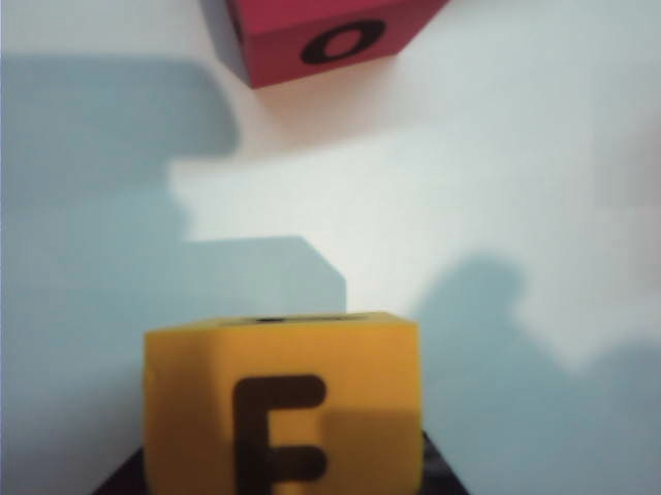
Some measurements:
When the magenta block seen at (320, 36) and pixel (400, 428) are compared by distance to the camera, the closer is pixel (400, 428).
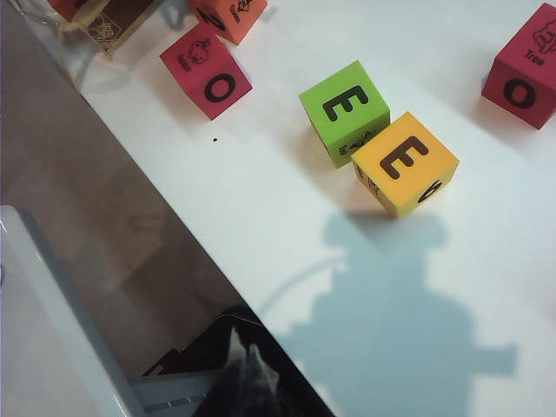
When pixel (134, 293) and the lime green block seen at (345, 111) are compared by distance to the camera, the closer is the lime green block seen at (345, 111).
